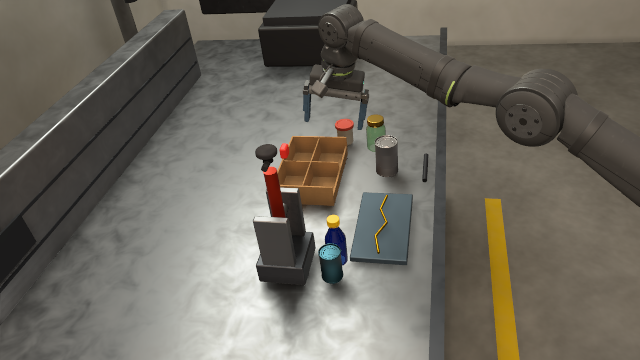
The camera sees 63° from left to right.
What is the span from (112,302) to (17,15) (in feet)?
7.315

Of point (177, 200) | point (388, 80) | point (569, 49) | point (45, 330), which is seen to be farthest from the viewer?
point (569, 49)

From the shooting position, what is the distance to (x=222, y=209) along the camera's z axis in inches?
51.06

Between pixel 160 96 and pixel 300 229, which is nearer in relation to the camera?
pixel 300 229

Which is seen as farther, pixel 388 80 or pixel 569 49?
pixel 569 49

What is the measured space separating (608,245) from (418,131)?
1176 mm

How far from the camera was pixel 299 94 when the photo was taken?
1739mm

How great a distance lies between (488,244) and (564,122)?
1.498m

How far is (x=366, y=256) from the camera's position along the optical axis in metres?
1.099

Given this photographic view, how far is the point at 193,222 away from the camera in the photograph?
1.268m

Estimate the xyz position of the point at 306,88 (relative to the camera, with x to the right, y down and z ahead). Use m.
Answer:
(-0.029, -0.196, 1.127)

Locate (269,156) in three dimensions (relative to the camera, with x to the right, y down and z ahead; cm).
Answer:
(-9.0, -4.2, 93.3)

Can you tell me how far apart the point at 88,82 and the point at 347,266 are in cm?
84.2

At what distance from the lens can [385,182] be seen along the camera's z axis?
1.317 m

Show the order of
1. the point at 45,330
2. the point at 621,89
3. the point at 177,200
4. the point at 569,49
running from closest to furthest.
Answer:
the point at 45,330 < the point at 177,200 < the point at 621,89 < the point at 569,49

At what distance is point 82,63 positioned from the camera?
125.33 inches

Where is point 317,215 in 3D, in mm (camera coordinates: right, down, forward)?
(-6, 84, 1243)

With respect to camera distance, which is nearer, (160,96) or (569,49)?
(160,96)

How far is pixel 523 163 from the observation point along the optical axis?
262.5 cm

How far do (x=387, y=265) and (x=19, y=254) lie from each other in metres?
0.770

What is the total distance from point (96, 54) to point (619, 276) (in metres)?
3.093

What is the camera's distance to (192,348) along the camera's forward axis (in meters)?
0.977

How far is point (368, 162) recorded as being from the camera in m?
1.393
